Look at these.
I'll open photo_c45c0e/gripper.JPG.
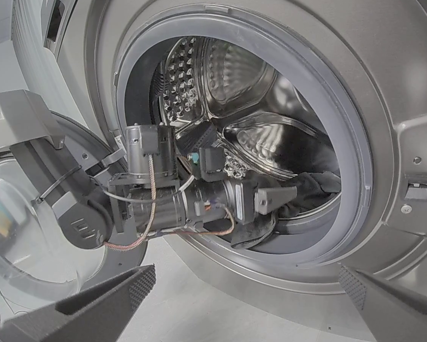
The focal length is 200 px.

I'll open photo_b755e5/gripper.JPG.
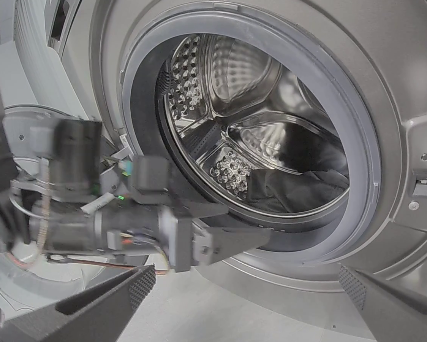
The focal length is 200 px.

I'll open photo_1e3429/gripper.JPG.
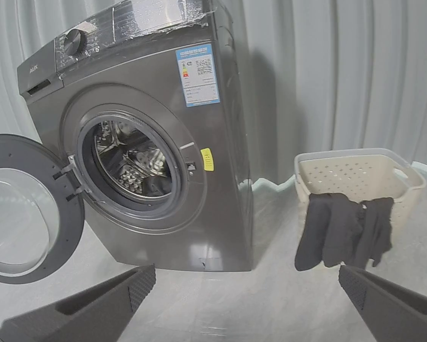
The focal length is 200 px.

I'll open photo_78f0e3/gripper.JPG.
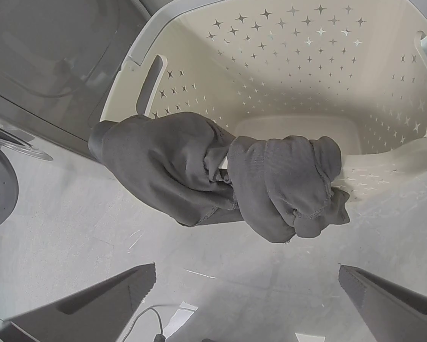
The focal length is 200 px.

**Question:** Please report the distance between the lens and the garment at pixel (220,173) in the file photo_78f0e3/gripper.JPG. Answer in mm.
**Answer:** 174 millimetres

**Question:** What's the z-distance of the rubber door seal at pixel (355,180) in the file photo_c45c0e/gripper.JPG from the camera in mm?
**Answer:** 118 millimetres

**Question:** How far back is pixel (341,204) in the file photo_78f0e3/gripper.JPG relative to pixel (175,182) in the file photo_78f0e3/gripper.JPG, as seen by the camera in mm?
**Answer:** 40 millimetres

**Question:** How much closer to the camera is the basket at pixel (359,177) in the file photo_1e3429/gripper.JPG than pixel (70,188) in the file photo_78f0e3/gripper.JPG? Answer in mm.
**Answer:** 222 millimetres

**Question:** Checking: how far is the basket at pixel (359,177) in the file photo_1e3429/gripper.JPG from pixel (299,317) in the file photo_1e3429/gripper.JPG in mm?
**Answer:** 553 millimetres

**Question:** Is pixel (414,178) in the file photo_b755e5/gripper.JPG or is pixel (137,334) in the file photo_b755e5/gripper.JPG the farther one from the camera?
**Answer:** Pixel (137,334) in the file photo_b755e5/gripper.JPG

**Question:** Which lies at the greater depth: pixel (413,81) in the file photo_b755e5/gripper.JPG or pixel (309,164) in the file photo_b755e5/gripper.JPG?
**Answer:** Pixel (309,164) in the file photo_b755e5/gripper.JPG

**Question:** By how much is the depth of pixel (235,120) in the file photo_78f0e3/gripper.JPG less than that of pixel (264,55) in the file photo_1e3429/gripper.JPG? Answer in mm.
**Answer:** 234 millimetres

